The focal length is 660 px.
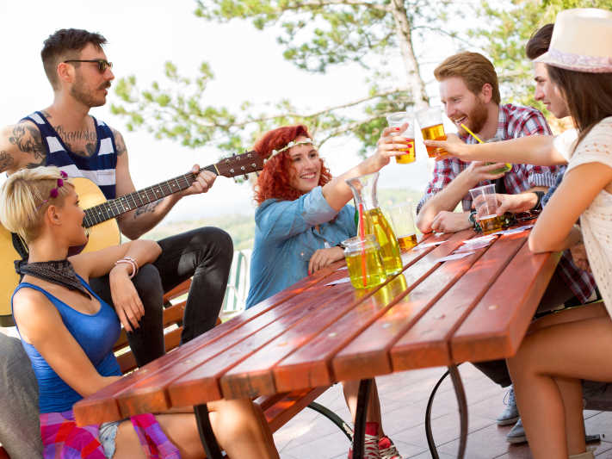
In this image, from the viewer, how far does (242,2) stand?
1199 centimetres

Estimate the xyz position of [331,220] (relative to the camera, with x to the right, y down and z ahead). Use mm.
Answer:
(130, -43, 3342)

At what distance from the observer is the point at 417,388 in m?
3.97

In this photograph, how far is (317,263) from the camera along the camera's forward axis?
3035mm

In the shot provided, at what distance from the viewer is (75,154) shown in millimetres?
3225

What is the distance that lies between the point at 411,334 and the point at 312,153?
7.52ft

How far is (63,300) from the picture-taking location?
2.27 metres

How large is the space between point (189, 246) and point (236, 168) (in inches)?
21.8

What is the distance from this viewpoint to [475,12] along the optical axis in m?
13.2

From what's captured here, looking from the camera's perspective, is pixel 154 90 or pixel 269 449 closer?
pixel 269 449

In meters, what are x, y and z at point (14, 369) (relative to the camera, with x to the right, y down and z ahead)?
(-1.01, 0.49, 2.30)

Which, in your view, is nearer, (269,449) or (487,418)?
(269,449)

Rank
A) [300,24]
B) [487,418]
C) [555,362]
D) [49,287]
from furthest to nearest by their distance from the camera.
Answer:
1. [300,24]
2. [487,418]
3. [49,287]
4. [555,362]

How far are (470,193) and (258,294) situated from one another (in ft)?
3.62

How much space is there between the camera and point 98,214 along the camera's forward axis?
3165mm

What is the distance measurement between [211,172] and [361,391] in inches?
78.6

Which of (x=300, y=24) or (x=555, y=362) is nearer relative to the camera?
(x=555, y=362)

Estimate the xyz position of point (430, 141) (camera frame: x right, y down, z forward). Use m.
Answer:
(0.46, -0.32, 2.45)

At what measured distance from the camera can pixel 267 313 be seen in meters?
2.10

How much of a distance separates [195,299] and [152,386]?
1.64m

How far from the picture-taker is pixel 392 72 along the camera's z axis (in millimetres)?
14071

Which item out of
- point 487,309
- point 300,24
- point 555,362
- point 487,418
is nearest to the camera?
point 487,309

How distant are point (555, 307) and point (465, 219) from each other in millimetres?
558
